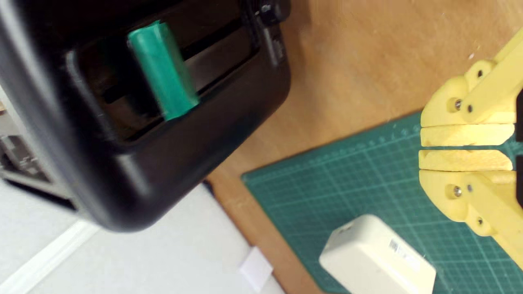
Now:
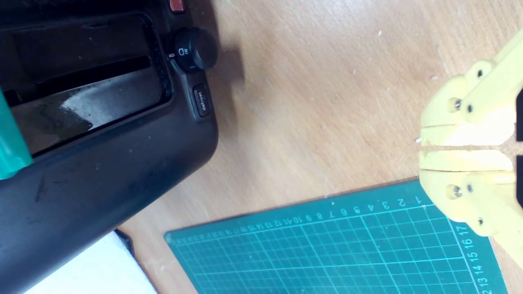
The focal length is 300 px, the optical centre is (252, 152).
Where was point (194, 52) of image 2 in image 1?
[274, 7]
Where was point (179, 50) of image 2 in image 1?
[263, 7]
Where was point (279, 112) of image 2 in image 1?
[343, 49]
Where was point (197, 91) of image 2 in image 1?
[276, 41]
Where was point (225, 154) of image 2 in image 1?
[294, 97]
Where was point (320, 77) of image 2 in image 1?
[380, 12]
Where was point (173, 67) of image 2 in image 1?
[258, 23]
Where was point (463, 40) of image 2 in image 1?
out of view
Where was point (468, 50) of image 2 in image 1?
out of view
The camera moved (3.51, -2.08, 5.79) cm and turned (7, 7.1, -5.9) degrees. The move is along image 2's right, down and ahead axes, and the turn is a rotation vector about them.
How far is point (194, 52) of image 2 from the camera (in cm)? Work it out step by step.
In image 1: (274, 7)
Lens distortion: small
With the camera's turn undone = (274, 7) rotated by (-7, -7.1, 5.9) degrees = (249, 51)
Parallax in x = 249 - 194 = 55 px
Pixels from centre = 249 - 252 = -3 px
Depth = (focal length * move right - pixels from centre * move ahead) / parallax = (300 * 3.51 - (-3) * 5.79) / 55 = (1053 - (-17.37)) / 55 = 1070.37 / 55 = 19.5 cm
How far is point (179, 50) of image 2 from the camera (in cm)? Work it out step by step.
In image 1: (263, 7)
Lens distortion: small
With the camera's turn undone = (263, 7) rotated by (-7, -7.1, 5.9) degrees = (238, 50)
Parallax in x = 238 - 179 = 59 px
Pixels from centre = 238 - 252 = -14 px
Depth = (focal length * move right - pixels from centre * move ahead) / parallax = (300 * 3.51 - (-14) * 5.79) / 59 = (1053 - (-81.06)) / 59 = 1134.06 / 59 = 19.2 cm
